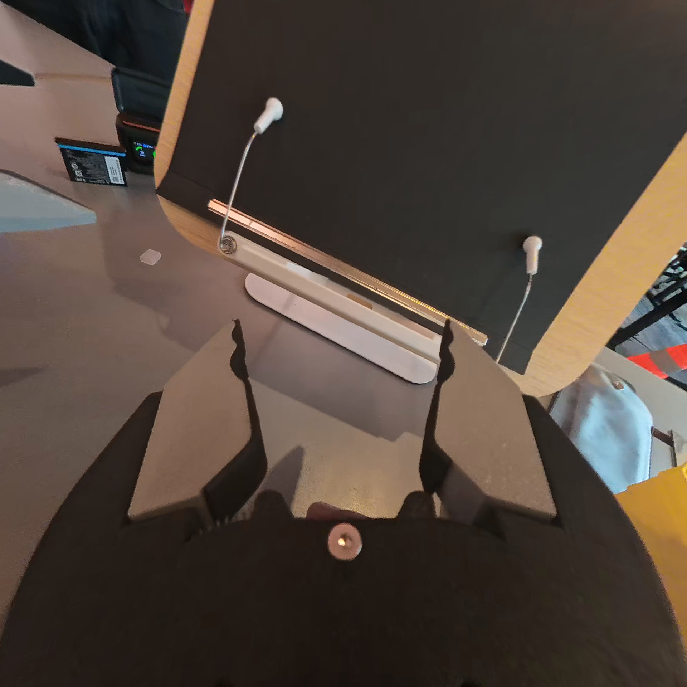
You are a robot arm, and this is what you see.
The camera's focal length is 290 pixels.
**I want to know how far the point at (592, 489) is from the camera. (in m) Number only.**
0.062

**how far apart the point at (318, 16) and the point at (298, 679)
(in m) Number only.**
0.272

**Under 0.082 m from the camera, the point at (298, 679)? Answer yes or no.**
yes

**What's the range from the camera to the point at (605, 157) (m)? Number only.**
0.178

